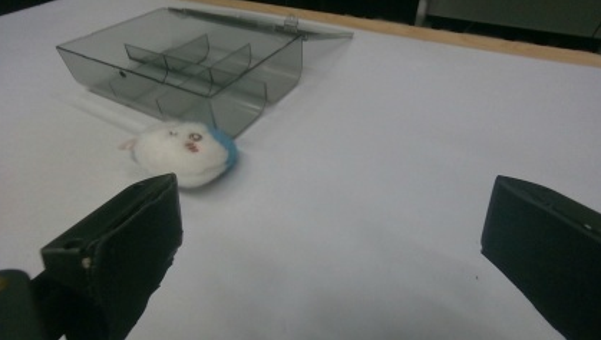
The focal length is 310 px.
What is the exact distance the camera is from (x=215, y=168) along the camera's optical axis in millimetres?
191

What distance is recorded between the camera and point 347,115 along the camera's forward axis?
264 mm

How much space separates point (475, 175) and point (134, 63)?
1.110 feet

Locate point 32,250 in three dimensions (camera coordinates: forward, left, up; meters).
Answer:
(0.175, 0.152, -0.046)

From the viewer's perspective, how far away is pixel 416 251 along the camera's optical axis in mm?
171

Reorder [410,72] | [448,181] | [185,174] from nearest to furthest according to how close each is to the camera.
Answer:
[185,174] → [448,181] → [410,72]

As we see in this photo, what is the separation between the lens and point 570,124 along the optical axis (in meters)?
0.25

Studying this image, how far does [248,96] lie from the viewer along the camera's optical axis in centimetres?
23.7

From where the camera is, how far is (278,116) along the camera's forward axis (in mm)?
265

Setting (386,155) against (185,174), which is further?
(386,155)

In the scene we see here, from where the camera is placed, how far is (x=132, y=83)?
24.1cm

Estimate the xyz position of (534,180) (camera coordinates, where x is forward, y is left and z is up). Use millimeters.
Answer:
(209, -157, -7)

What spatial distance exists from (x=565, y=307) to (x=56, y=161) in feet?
0.95

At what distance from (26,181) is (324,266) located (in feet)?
0.70

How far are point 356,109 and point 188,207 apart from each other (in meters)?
0.16

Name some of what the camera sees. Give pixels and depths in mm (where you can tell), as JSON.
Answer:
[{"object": "box wall", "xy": [213, 65]}, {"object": "toy", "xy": [182, 154], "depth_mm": 184}]

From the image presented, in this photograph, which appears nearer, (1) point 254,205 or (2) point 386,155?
(1) point 254,205

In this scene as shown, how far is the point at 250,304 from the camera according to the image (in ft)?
0.50
